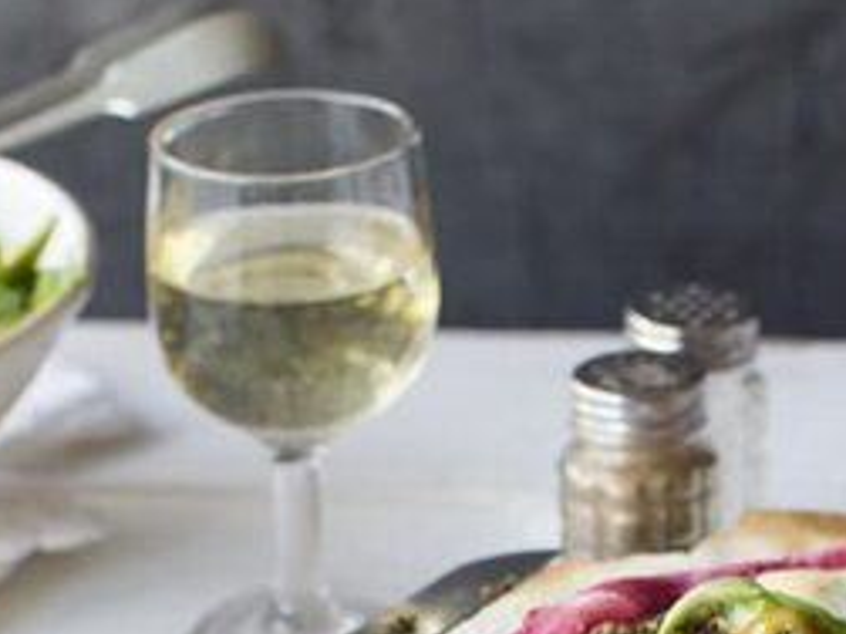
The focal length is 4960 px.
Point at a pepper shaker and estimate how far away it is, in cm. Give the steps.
Location: (722, 369)
Edges: (679, 281), (760, 504)
Size in the image = √((760 − 679)² + (504 − 281)²) = 237 px
Physical size ≈ 6.9 cm
Distance = focal length × physical size / size in the image = 4960 × 6.9 / 237 = 144.4 cm
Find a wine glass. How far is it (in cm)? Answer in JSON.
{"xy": [288, 308], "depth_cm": 134.3}
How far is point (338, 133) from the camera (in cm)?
137.8
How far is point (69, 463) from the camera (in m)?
1.516
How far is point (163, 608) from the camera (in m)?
1.424
